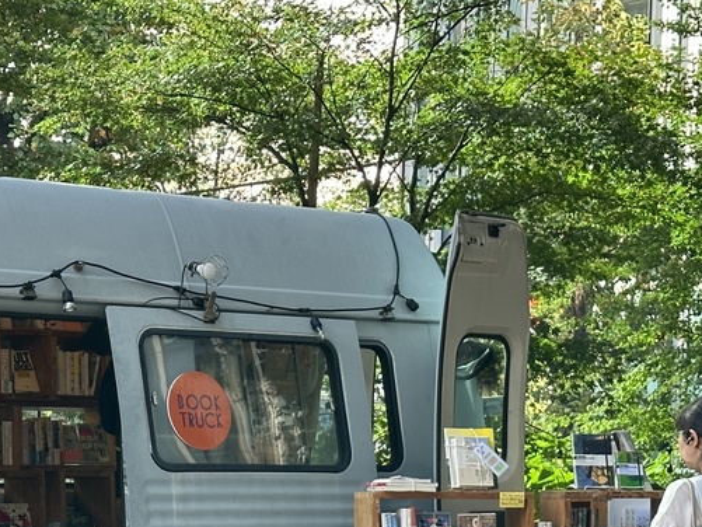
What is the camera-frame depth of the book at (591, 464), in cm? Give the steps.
Edge pixels: (593, 434), (593, 488)
Actual size across the line of sight ≈ 26.8 cm
Size in pixels = 488 - 434 = 54 px
Focal length ≈ 2060 px
Depth = focal length × actual size / size in pixels = 2060 × 26.8 / 54 = 1022.4 cm
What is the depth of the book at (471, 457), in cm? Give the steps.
Edge pixels: (445, 465), (509, 466)
Actual size across the line of sight ≈ 30.1 cm
Size in pixels = √((509 - 445)² + (466 - 465)²) = 64 px
Depth = focal length × actual size / size in pixels = 2060 × 30.1 / 64 = 968.8 cm
